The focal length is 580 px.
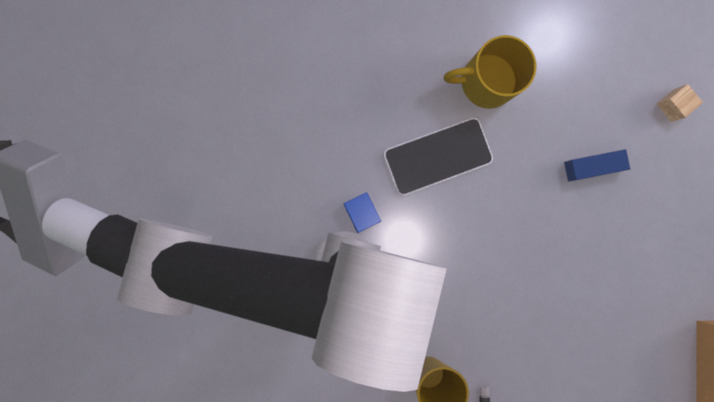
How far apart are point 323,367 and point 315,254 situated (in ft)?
1.608

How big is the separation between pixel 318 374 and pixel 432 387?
0.553ft

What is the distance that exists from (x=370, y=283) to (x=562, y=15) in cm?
72.4

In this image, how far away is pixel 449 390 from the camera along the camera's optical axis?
0.805m

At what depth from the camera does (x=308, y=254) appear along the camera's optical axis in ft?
2.784

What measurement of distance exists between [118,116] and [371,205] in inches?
15.48

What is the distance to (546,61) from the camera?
881mm

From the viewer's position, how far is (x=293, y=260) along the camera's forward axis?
39.7 centimetres

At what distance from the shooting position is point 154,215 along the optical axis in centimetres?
83.9

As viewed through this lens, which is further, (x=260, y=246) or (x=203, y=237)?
(x=260, y=246)

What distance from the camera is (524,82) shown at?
32.35 inches

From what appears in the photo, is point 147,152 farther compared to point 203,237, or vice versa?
point 147,152

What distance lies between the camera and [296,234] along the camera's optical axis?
2.785 ft

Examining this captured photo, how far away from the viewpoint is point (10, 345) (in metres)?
0.820

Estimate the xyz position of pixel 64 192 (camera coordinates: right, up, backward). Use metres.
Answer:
(-0.286, 0.008, -0.563)

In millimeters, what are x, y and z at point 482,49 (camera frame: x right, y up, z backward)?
(172, 208, -789)

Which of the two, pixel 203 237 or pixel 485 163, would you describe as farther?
pixel 485 163
